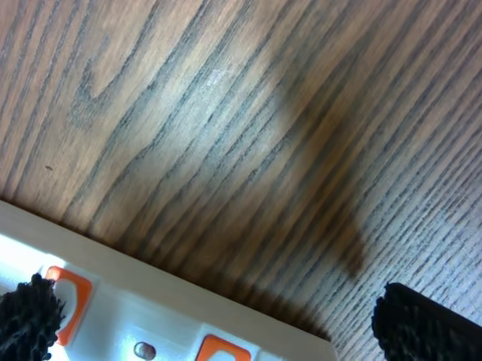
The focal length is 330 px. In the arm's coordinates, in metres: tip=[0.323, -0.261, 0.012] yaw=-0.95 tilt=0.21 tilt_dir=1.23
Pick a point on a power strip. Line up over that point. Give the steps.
Power strip: pixel (144, 316)
Where the gripper would land: (232, 262)
Error right in the image ≈ -0.025 m
Error up in the image ≈ -0.009 m
Image right, in the arm's axes = (cos(yaw), sin(yaw)) = (cos(-0.95), sin(-0.95)) = (0.582, -0.813)
Image up, in the arm's axes = (-sin(yaw), cos(yaw)) = (0.813, 0.582)
Move = error right × image right + error up × image up = -0.025 × (0.582, -0.813) + (-0.009) × (0.813, 0.582) = (-0.022, 0.015) m
Goal = tip + move = (0.323, -0.261) + (-0.022, 0.015) = (0.301, -0.246) m
Distance to move = √((-0.022)² + 0.015²) = 0.027 m
Lined up before the move (within 0.02 m)? 0.027 ≥ 0.02, so no
